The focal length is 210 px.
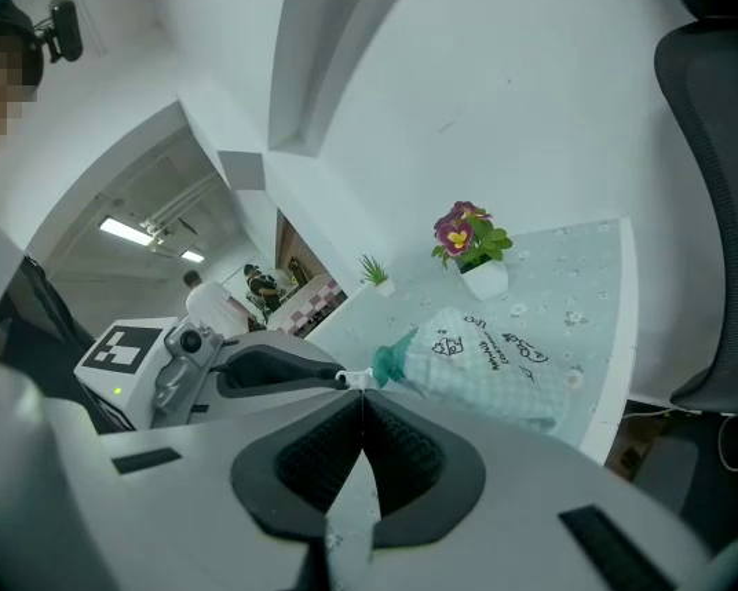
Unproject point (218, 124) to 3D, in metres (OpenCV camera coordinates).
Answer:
(-0.671, -0.757, 0.627)

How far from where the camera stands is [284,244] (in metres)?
2.78

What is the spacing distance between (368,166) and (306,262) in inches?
84.87

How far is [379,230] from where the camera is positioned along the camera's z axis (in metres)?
0.90

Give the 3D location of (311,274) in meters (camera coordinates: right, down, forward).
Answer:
(-0.813, -0.292, 2.875)

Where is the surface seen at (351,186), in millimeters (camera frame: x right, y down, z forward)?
(-71, -458, 806)

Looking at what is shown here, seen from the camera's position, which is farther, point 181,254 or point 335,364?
point 181,254

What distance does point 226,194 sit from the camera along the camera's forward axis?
114.66 inches

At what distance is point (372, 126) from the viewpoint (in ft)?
1.68

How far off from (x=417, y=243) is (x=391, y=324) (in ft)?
1.40

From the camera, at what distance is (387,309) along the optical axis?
527mm

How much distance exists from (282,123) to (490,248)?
0.87 meters

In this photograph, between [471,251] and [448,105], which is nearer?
[471,251]

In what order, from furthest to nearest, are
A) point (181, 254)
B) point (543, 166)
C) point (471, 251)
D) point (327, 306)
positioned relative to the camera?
point (181, 254), point (327, 306), point (543, 166), point (471, 251)

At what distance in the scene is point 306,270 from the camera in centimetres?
292.3

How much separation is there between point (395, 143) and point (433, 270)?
0.38 metres

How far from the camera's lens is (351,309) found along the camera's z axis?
2.281 ft

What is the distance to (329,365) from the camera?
0.13 metres

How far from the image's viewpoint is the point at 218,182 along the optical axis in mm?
2349

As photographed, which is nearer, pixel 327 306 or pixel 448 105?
pixel 448 105

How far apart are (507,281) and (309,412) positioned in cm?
33.2

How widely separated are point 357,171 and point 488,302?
2.201 feet

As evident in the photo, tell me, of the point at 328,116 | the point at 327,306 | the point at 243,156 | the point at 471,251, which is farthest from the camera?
the point at 327,306
